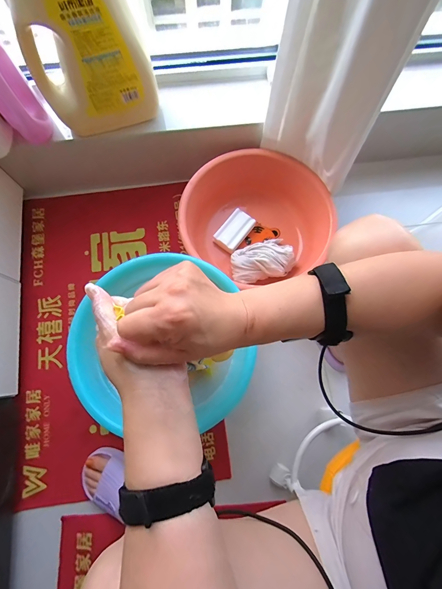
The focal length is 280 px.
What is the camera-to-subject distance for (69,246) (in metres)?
0.79

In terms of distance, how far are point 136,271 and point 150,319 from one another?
430mm

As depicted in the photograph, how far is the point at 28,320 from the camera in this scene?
0.71 meters

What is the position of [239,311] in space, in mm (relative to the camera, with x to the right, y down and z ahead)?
(17, 15, 262)

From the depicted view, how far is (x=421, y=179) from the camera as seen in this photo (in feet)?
3.46

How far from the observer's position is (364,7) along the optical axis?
35.8cm

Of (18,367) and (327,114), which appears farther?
(18,367)

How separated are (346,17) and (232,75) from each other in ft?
1.22

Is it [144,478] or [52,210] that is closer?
[144,478]

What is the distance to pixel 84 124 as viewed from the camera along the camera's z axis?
61.4 centimetres

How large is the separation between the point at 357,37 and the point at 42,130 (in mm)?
608

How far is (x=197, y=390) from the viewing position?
633 mm

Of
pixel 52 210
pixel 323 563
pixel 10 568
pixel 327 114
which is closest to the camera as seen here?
pixel 323 563

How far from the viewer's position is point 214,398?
629 millimetres

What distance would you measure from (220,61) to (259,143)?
0.674ft

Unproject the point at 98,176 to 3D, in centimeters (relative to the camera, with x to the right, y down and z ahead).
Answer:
(-36.8, -35.3, 85.2)

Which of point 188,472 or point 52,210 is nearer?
point 188,472

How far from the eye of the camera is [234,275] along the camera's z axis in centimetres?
72.3

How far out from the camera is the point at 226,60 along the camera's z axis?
0.68 m

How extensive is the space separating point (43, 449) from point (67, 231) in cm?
55.2

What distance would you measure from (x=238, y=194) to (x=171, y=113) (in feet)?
0.86

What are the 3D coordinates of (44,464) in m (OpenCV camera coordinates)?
(-0.399, 0.384, 0.644)

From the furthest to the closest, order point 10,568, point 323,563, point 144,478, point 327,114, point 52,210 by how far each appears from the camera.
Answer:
point 52,210 > point 10,568 > point 327,114 > point 323,563 > point 144,478
